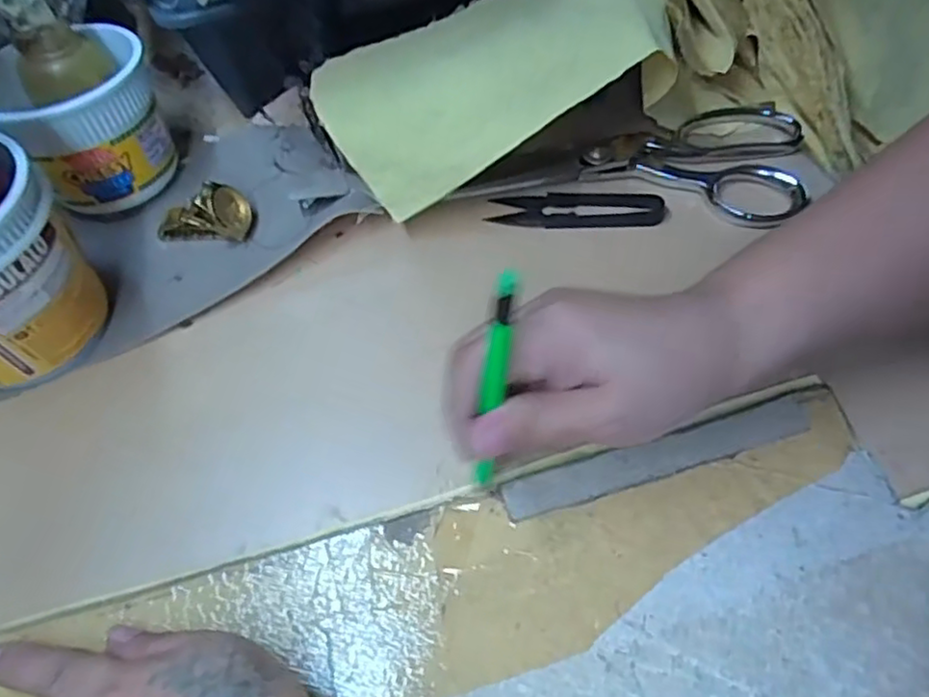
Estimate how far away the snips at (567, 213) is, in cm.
37.6
